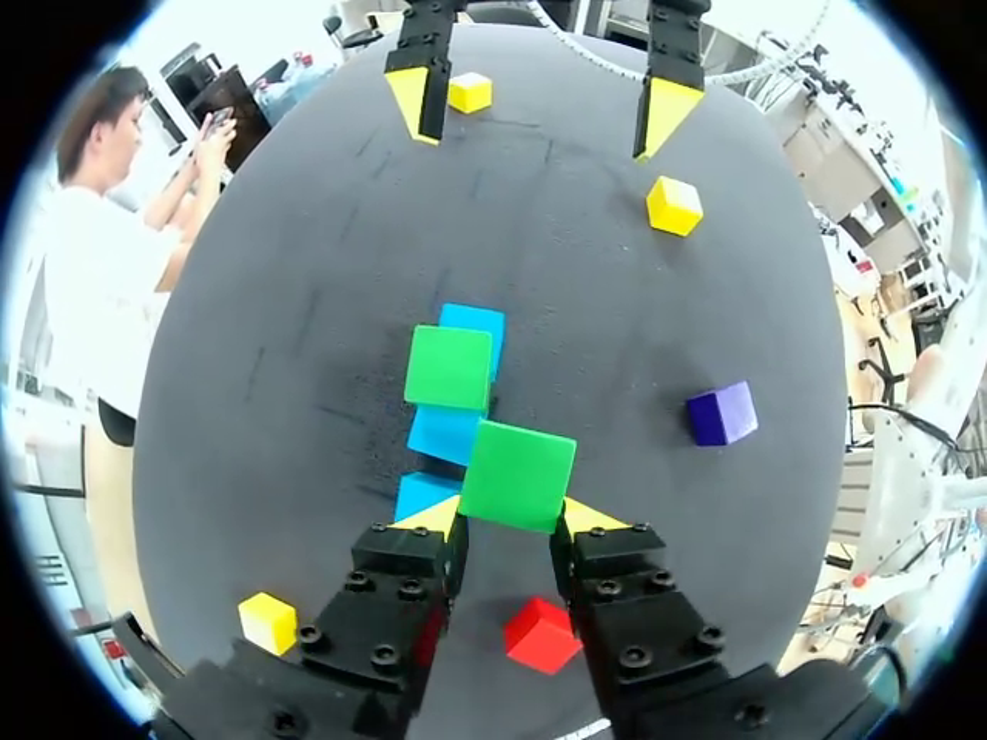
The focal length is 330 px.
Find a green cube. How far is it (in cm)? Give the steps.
Location: (518, 470)
Endpoints: (469, 465), (565, 488)
Apparent span = √((565 - 469)² + (488 - 465)²) = 99 px
True span ≈ 2.9 cm
Depth = focal length × true span / apparent span = 330 × 2.9 / 99 = 9.7 cm
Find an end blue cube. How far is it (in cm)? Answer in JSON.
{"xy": [725, 417], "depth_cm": 14.7}
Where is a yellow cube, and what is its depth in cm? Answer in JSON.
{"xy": [673, 201], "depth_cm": 17.6}
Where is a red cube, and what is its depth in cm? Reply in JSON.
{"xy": [540, 639], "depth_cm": 12.3}
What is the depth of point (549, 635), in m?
0.123
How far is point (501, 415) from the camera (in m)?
0.174
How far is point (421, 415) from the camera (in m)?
0.144
